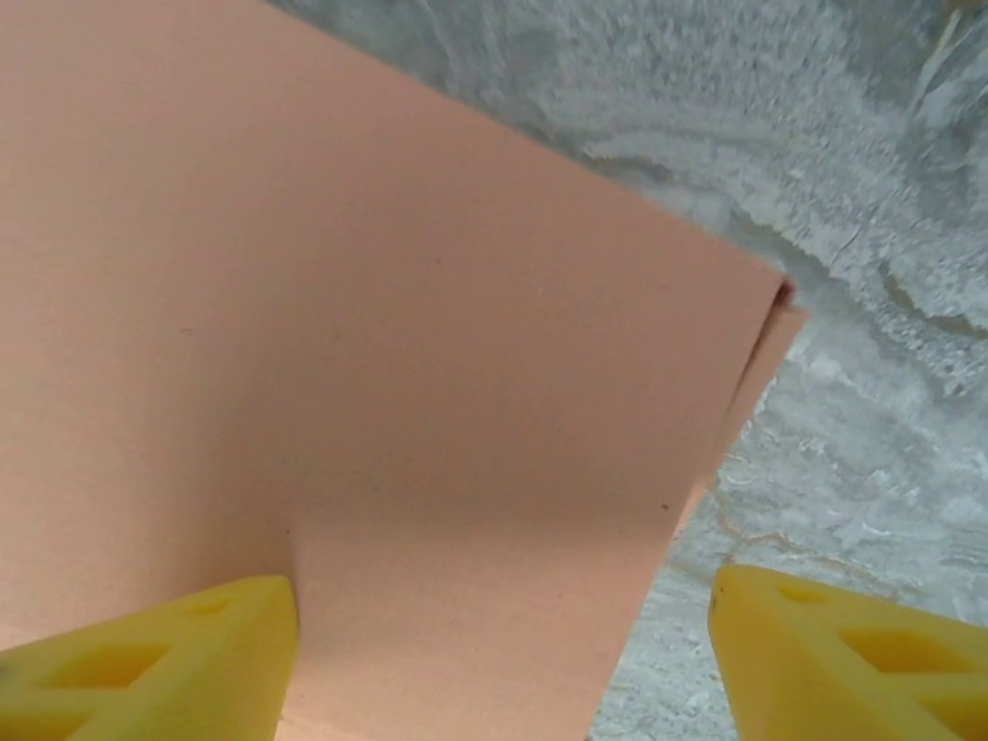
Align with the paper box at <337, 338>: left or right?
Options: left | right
left

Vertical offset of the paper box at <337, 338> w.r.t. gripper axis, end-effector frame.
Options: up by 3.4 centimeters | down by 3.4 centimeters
up by 3.4 centimeters

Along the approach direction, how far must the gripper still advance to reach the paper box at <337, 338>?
2.3 centimeters

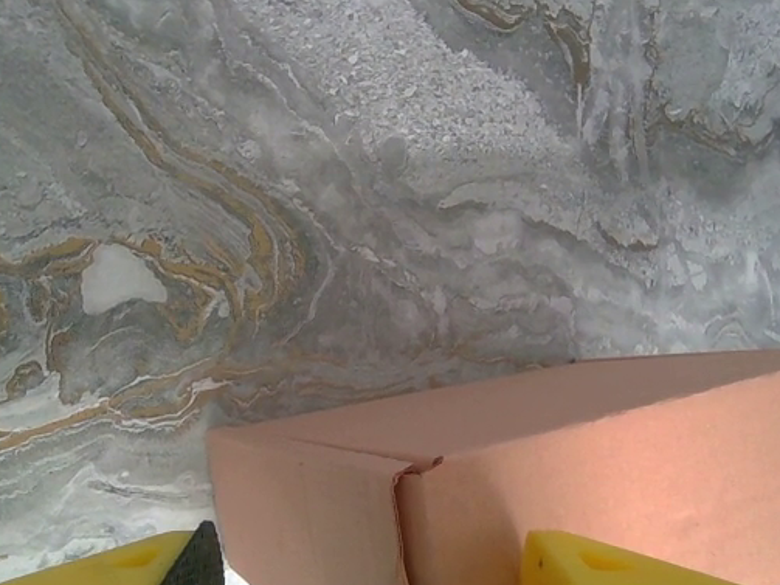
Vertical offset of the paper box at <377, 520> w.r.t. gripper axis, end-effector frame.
up by 0.8 centimeters

